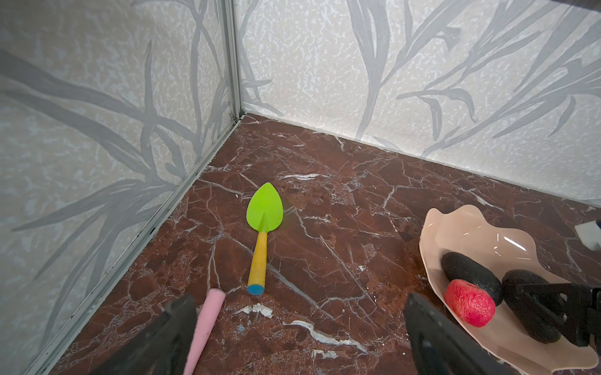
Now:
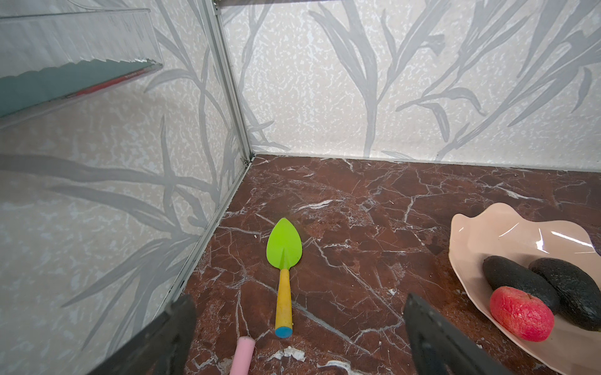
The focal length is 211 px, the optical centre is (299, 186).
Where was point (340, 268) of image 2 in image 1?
[317, 240]
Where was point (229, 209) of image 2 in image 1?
[212, 163]
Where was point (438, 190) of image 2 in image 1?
[419, 184]
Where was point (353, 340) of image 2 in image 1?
[319, 305]
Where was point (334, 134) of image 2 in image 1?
[331, 109]
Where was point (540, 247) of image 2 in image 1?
[494, 249]
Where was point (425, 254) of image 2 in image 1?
[396, 240]
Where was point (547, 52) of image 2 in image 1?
[546, 73]
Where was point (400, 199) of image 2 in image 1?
[383, 186]
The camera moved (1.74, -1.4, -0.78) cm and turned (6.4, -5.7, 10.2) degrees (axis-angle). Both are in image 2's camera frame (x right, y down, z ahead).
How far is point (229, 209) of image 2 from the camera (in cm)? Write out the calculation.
Same point in image 1: (212, 163)
Lens distortion: small
Corrected for the turn = (212, 163) rotated by (-6.4, 5.7, -10.2) degrees = (235, 200)
Parallax in y = 200 - 209 = -9 px, too small to triangulate
Estimated depth ≈ 51.8 cm
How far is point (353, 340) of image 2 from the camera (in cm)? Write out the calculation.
Same point in image 1: (319, 305)
Lens distortion: small, but non-square pixels can throw off triangulation
Estimated depth ≈ 31.5 cm
